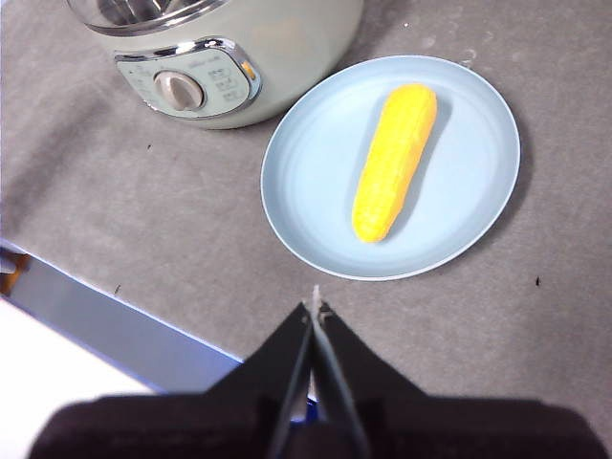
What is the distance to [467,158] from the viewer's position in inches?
13.21

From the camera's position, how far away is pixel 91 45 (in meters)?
0.582

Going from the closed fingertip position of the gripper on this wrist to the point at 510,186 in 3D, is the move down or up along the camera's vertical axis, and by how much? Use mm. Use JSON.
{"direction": "up", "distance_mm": 54}

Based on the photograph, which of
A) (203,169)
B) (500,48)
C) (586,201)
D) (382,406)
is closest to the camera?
(382,406)

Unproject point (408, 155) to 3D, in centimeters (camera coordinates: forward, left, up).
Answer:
(32.0, -7.0, 5.4)

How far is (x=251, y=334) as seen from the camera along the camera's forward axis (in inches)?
13.29

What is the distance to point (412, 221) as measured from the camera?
0.328 m

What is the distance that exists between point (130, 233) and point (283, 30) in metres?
0.238

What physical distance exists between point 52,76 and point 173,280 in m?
0.394

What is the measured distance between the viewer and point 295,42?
0.347 m

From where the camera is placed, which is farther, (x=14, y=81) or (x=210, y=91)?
(x=14, y=81)

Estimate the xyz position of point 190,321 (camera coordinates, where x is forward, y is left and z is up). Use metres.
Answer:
(0.360, 0.103, -0.078)

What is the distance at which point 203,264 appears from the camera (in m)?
0.380

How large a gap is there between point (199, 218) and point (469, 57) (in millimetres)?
281

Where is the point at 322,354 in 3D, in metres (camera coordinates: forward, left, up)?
(0.102, -0.002, -0.030)

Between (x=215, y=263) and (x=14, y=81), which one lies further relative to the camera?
(x=14, y=81)

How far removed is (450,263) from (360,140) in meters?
0.133

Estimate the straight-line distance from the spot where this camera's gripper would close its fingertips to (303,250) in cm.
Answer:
20.1

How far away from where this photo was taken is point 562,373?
0.262 metres

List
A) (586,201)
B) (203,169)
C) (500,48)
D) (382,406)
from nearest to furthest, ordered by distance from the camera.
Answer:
(382,406) → (586,201) → (500,48) → (203,169)

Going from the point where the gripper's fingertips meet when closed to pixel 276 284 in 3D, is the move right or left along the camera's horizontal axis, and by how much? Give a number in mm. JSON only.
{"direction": "left", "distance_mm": 30}

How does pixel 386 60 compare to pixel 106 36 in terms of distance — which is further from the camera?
pixel 386 60

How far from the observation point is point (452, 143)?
0.345 metres

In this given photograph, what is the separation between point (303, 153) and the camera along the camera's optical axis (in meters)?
0.385

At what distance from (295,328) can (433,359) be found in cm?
20.8

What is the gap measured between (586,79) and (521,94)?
0.154 feet

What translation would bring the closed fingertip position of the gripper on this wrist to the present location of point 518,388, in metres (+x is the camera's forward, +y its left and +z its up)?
(0.133, -0.126, -0.073)
